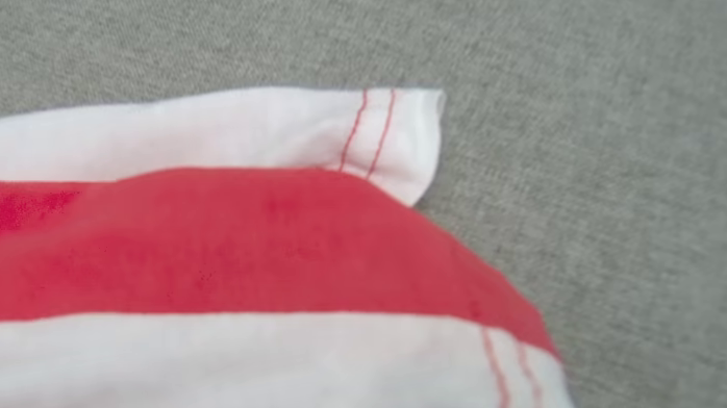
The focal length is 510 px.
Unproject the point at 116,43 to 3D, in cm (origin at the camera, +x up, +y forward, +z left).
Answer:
(4.3, 12.9, 6.5)

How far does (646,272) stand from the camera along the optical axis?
117mm

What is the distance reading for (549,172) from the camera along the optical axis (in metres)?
0.12

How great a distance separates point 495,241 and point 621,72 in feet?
0.18

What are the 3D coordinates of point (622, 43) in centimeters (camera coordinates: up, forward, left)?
(3.8, 14.2, -6.1)

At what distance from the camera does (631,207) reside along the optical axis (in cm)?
12.4

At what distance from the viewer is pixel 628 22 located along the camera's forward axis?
14.4cm

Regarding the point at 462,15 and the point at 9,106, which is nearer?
the point at 9,106

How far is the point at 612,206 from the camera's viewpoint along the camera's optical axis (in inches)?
4.85

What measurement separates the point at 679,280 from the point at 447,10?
0.08m

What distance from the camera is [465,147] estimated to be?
125mm

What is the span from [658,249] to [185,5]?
12.7 cm

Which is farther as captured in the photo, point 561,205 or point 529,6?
point 529,6

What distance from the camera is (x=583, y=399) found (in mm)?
102

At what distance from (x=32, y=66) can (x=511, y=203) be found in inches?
4.85

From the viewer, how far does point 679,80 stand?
0.14 metres

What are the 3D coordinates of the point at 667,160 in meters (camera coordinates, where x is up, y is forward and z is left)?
(0.009, 0.130, -0.066)

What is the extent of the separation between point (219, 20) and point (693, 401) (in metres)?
0.14

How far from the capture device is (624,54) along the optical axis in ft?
0.46

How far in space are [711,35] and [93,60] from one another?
152mm
